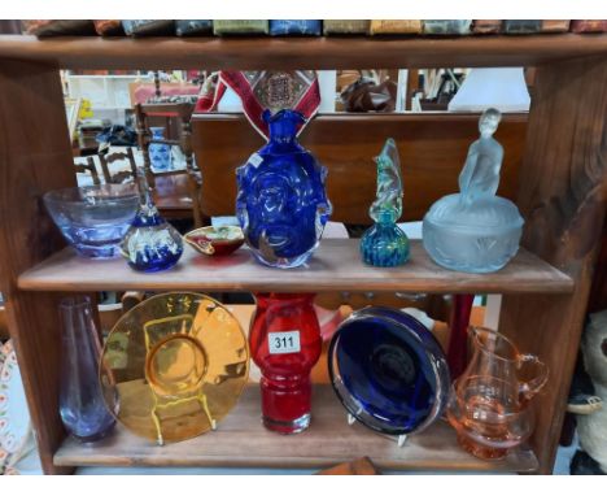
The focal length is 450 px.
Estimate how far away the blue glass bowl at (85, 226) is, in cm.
72.1
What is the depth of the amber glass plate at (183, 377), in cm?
78.0
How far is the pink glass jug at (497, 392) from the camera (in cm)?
75.0
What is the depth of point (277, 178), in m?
0.660
